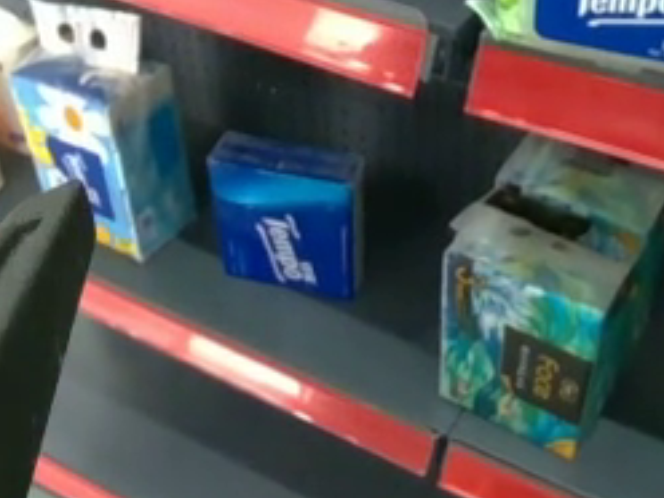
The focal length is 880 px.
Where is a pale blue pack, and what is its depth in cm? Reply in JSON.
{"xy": [100, 121], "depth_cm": 85.7}
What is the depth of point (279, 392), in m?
0.862
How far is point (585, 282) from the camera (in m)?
0.640
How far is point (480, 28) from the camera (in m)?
0.523
